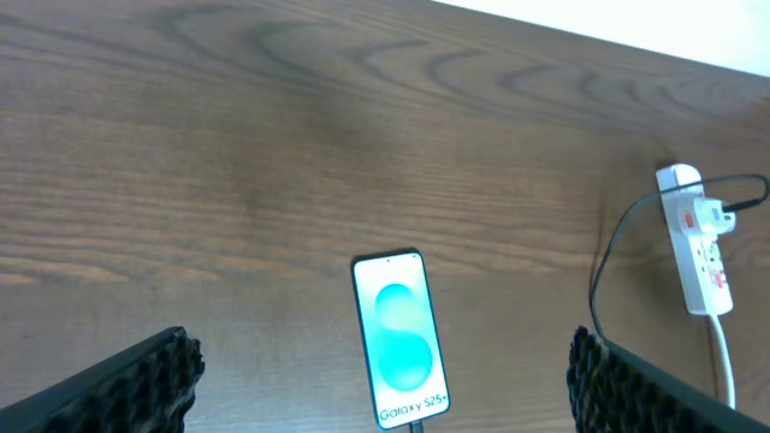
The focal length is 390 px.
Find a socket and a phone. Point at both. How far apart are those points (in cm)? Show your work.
Socket: at (696, 248), depth ≈ 51.5 cm
Phone: at (400, 332), depth ≈ 37.7 cm
Difference in the image plane ≈ 40.4 cm
Depth difference = 51.5 - 37.7 = 13.8 cm
Distance = √(difference in the image plane² + depth difference²) = √(40.4² + 13.8²) = 42.7 cm
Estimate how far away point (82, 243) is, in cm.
31.6
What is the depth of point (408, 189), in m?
0.425
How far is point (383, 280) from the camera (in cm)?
38.4
